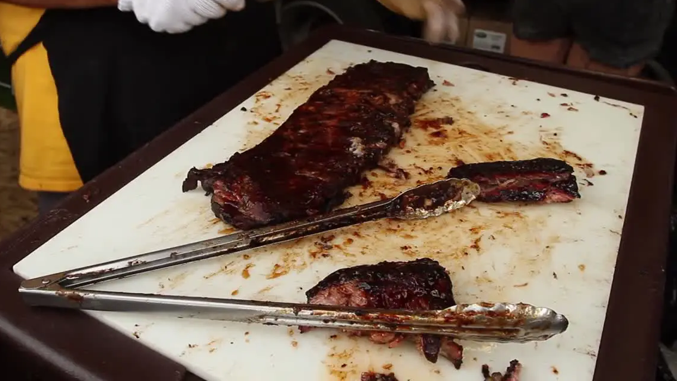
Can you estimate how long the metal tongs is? About 401 mm.
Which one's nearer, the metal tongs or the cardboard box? The metal tongs is the nearer one.
